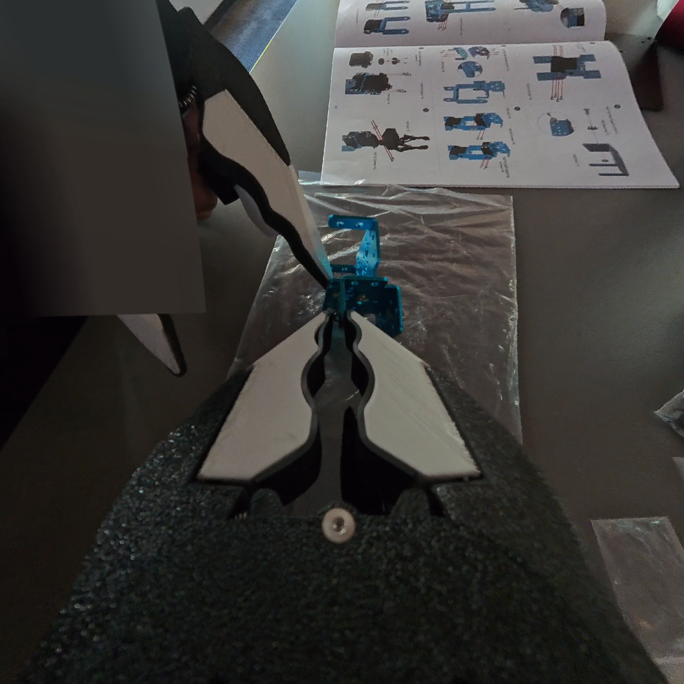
Could you check if the blue bracket assembly at <370, 303> is closer to the camera than 300 millimeters? Reply YES or NO.
YES
Who's farther from the camera here, the point at <387, 130> or the point at <352, 478>?
the point at <387, 130>
how far the point at <357, 485> from the blue bracket assembly at <370, 303>
(Unit: millimeters)
97 millimeters
Check which of the point at <585, 424> and the point at <319, 74> is farther from the camera.
the point at <319, 74>
Let me know the depth of the point at <357, 485>. (Unit: millimeters)
154 millimeters
